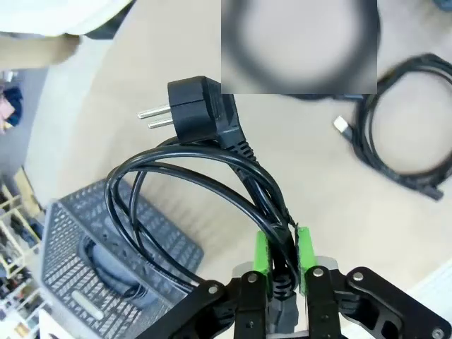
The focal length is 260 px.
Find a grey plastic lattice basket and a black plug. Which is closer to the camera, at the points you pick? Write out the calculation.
Grey plastic lattice basket: at (79, 215), depth ≈ 27.6 cm
Black plug: at (205, 114), depth ≈ 12.2 cm
Compare the depths: 12.2 < 27.6
Answer: black plug
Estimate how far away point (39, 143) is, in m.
1.732
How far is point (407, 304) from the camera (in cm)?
7.1
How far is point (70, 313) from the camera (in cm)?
40.1
